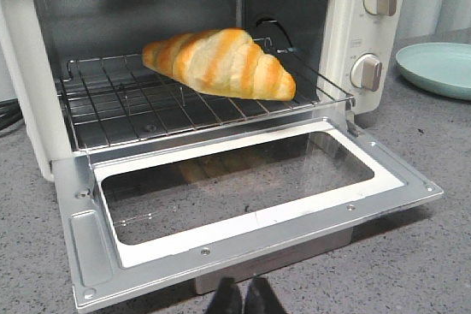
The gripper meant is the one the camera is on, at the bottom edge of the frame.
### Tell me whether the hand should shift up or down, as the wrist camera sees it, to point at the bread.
Up.

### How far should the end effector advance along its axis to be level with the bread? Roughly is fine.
270 mm.

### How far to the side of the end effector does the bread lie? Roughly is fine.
Left: 17 mm.

